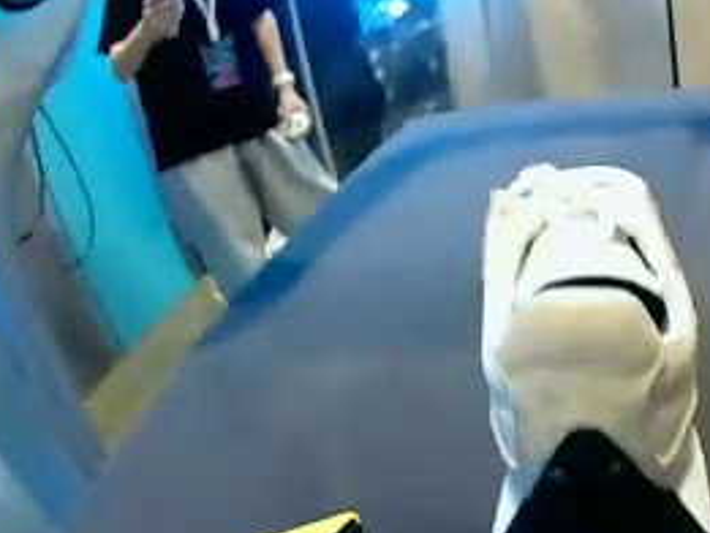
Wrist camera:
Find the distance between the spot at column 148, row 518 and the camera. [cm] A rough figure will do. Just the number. 32
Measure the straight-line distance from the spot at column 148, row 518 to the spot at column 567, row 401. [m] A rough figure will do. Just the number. 0.28
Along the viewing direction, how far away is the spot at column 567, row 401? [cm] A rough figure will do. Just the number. 16
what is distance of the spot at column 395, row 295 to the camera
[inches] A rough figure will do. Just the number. 18
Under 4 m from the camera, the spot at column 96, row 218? Yep.
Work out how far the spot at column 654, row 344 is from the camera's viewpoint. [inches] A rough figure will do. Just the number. 6
